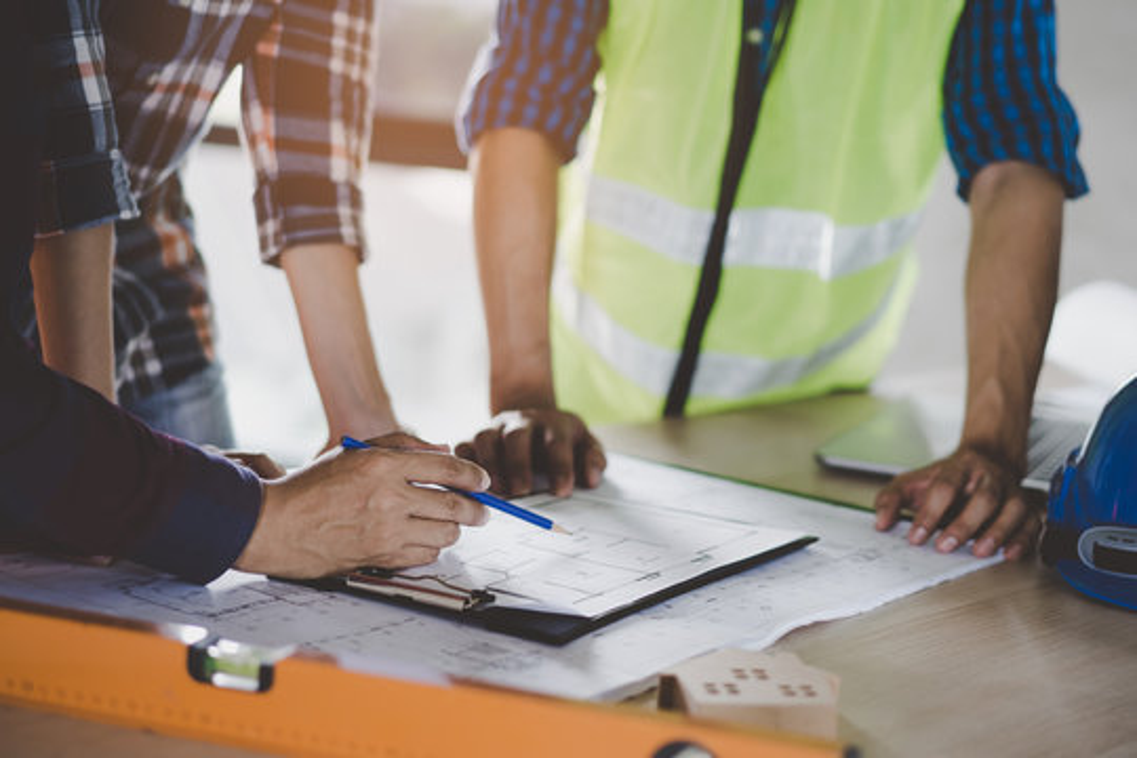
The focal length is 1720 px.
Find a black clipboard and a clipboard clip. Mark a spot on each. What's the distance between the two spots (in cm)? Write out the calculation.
Black clipboard: pixel (519, 620), depth ≈ 99.6 cm
Clipboard clip: pixel (417, 588), depth ≈ 102.7 cm
Difference in the image plane ≈ 6.3 cm
Depth difference = 102.7 − 99.6 = 3.1 cm
Straight-line distance = √(difference in the image plane² + depth difference²) = √(6.3² + 3.1²) = 7.0 cm
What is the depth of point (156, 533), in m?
1.00
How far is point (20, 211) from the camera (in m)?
0.95
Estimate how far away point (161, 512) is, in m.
1.00
